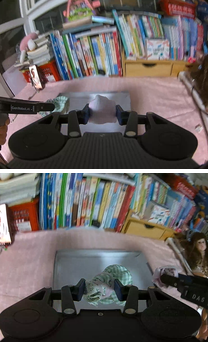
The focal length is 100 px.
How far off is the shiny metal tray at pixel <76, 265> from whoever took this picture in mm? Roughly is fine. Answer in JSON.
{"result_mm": 299}

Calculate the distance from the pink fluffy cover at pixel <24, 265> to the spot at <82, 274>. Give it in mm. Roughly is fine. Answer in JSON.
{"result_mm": 184}

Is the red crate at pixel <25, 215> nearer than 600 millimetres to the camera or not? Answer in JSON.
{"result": true}

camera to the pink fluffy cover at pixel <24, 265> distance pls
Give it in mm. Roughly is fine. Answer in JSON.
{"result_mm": 248}

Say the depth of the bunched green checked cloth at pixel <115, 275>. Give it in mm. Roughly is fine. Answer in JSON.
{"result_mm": 161}

